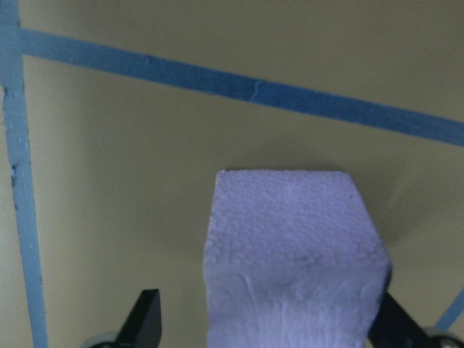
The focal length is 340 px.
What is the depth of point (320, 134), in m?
0.14
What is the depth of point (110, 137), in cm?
14.8
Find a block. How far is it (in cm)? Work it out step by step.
Pixel: (290, 246)
Endpoints: (204, 258), (389, 258)
Size in pixels = 389 - 204 = 185 px
Actual size ~ 5.8 cm
Depth = focal length * actual size / size in pixels = 340 * 5.8 / 185 = 10.7 cm
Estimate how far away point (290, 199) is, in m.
0.13
